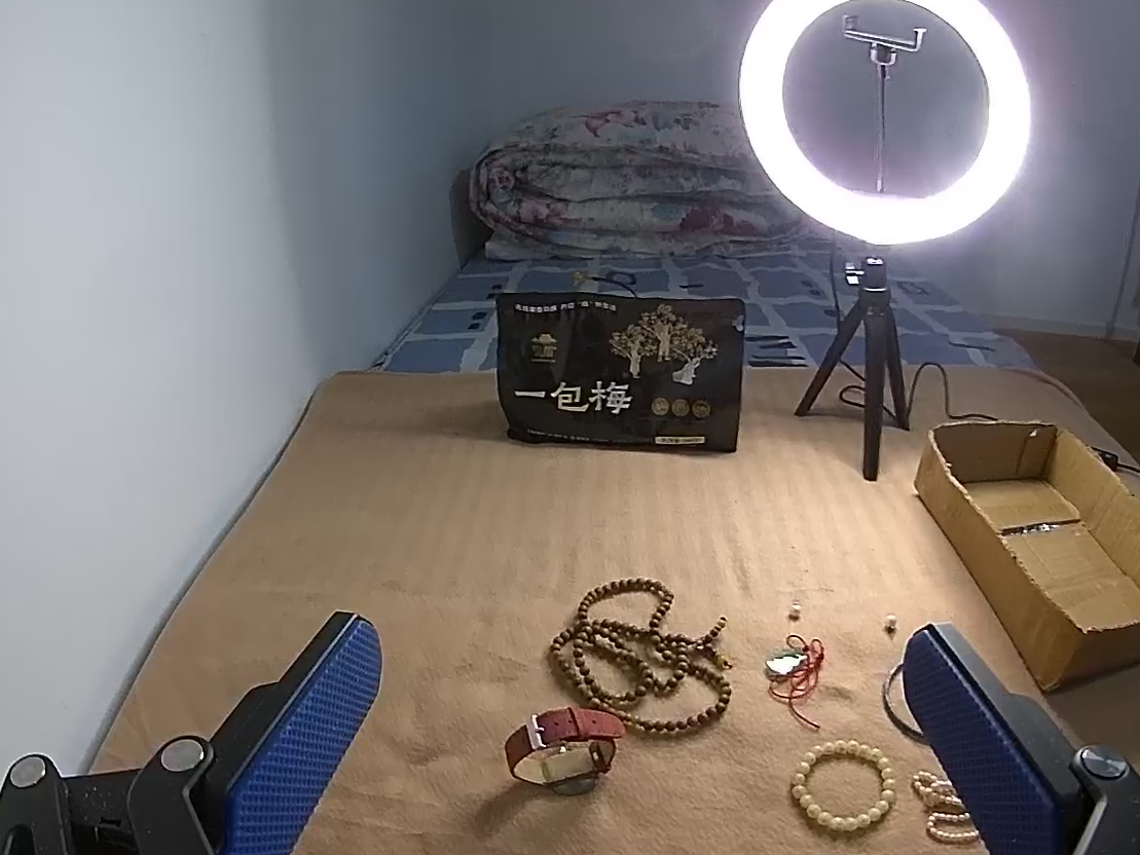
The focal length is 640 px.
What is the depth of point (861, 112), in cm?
47.4
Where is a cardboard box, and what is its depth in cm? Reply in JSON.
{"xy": [1087, 581], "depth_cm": 42.0}
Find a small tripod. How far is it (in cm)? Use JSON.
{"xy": [870, 311], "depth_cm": 56.2}
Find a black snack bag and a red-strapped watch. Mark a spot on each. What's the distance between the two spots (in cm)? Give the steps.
Black snack bag: pixel (584, 367), depth ≈ 59.9 cm
Red-strapped watch: pixel (584, 734), depth ≈ 29.4 cm
Offset across the image ≈ 21.9 cm
Depth offset = 59.9 - 29.4 = 30.5 cm
Distance = √(offset across the image² + depth offset²) = √(21.9² + 30.5²) = 37.5 cm
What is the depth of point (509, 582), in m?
0.456
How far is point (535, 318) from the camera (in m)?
0.587
